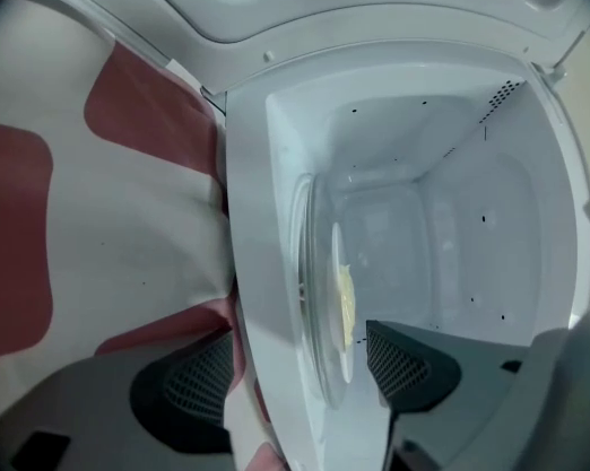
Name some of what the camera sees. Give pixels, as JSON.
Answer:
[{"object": "round glass tray", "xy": [310, 229]}]

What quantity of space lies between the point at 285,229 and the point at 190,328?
0.07 meters

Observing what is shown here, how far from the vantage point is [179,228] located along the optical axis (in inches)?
2.92

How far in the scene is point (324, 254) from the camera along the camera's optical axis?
11.0 cm

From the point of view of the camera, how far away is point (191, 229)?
81mm

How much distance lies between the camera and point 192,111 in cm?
8.4

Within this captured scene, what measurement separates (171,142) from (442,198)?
32.2cm

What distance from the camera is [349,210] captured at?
313 millimetres

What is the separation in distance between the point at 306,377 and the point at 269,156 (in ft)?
0.40

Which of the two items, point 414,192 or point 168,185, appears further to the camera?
point 414,192

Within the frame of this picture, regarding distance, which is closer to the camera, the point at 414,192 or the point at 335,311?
the point at 335,311

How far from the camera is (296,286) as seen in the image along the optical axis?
0.09 meters

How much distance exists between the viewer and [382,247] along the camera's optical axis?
292 millimetres

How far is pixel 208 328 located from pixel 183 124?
118 mm

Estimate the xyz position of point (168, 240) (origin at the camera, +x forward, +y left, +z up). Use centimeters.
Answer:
(6.8, 5.7, -0.2)

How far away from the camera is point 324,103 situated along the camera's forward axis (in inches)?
3.76

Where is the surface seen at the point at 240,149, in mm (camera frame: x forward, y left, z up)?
(86, 30, 47)

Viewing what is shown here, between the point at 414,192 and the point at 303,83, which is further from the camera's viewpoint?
the point at 414,192
